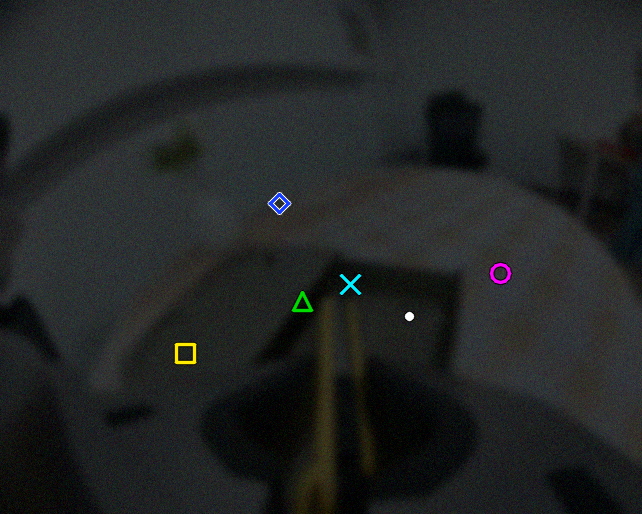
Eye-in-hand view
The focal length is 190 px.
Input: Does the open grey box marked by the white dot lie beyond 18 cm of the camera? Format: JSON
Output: {"estimate": false}
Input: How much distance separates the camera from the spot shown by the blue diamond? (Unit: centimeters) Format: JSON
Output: {"estimate_cm": 60.8}
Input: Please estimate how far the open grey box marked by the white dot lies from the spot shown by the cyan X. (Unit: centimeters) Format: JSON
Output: {"estimate_cm": 6.6}
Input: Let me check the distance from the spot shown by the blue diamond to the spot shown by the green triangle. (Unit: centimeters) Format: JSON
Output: {"estimate_cm": 51.9}
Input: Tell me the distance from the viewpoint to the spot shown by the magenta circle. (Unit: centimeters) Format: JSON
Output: {"estimate_cm": 13.9}
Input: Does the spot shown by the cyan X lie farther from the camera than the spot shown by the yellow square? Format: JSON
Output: {"estimate": true}
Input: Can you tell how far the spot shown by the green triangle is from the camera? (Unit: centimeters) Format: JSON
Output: {"estimate_cm": 14.7}
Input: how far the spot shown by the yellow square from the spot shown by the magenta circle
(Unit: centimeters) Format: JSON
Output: {"estimate_cm": 29.7}
